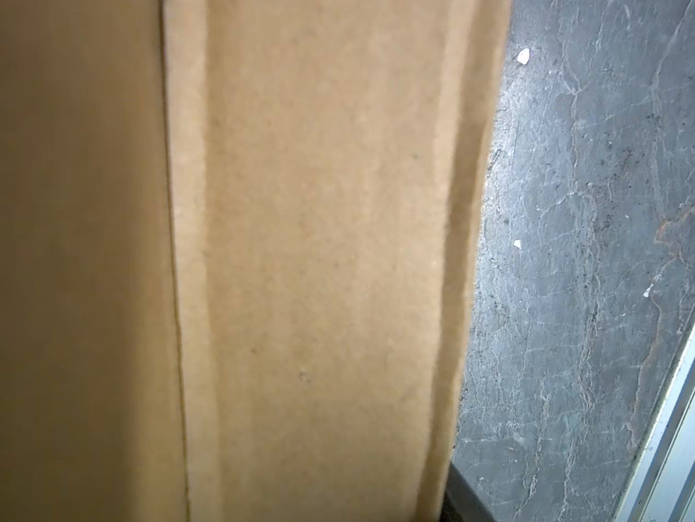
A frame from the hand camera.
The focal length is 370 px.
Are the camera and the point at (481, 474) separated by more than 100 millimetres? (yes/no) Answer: Yes.
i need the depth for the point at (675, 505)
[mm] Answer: 296 millimetres.
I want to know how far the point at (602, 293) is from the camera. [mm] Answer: 250 millimetres.
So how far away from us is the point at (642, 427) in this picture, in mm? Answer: 277 millimetres.
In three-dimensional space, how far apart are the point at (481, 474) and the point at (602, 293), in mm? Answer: 140 millimetres.
